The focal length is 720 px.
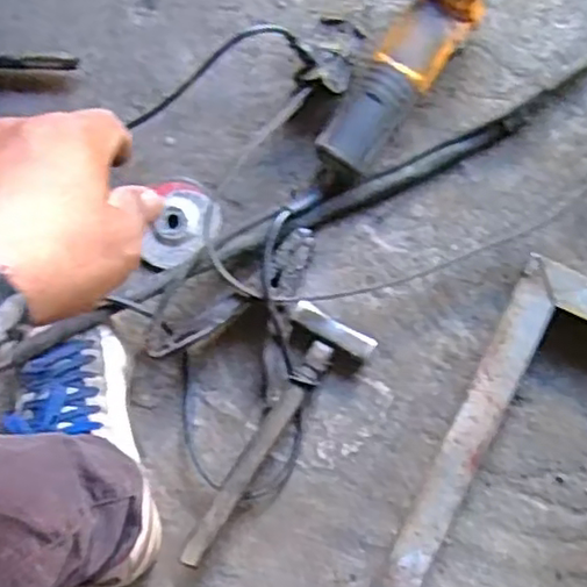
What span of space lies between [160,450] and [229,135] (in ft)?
1.08

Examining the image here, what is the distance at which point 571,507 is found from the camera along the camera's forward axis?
0.66 meters

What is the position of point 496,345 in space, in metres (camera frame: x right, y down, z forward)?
(0.189, 0.049, 0.657)

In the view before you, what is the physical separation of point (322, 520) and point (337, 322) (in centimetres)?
19.0

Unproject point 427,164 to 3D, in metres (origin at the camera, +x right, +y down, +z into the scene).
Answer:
(0.133, -0.127, 0.715)

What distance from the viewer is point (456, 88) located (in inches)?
29.37

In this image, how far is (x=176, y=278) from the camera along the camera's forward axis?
2.282 ft

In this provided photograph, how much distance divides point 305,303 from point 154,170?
21.9 centimetres

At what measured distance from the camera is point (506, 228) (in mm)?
707

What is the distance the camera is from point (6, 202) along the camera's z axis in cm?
25.3

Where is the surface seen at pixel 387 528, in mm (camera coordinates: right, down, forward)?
(90, 224, 672)

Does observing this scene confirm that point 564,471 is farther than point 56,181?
Yes

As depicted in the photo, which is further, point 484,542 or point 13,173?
point 484,542

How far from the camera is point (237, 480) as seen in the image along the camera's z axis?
656mm

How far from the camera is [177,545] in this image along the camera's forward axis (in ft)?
2.26

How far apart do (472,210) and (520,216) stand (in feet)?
0.15

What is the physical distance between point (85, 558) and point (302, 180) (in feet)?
1.33

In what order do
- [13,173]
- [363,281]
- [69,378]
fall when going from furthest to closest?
[363,281]
[69,378]
[13,173]

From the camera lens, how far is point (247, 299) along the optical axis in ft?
2.27

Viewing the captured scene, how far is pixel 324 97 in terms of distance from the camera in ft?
2.36

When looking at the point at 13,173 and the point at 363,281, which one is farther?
the point at 363,281

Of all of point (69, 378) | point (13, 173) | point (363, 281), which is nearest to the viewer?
point (13, 173)

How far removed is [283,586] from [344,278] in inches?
11.88
